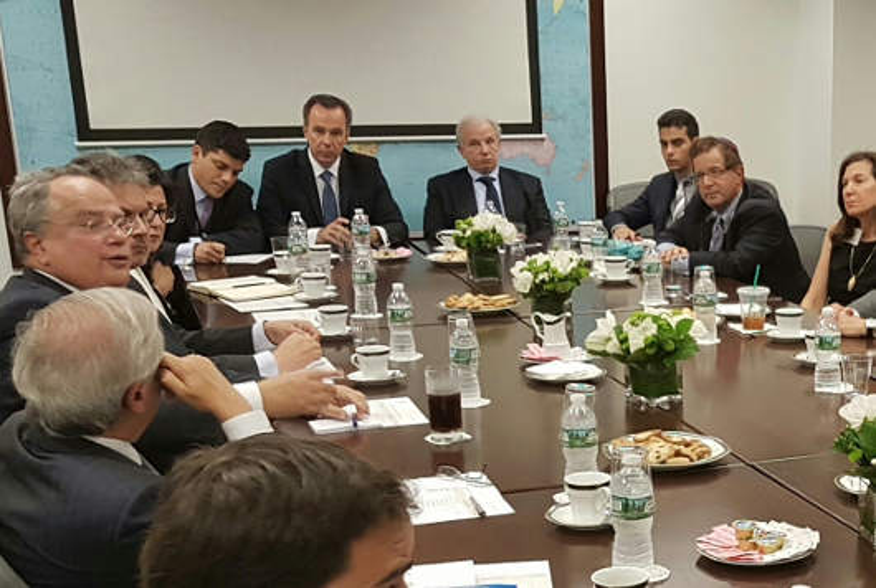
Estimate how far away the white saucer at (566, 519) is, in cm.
164.9
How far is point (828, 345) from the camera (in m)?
2.354
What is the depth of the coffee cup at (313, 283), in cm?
364.1
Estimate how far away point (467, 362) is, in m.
2.361
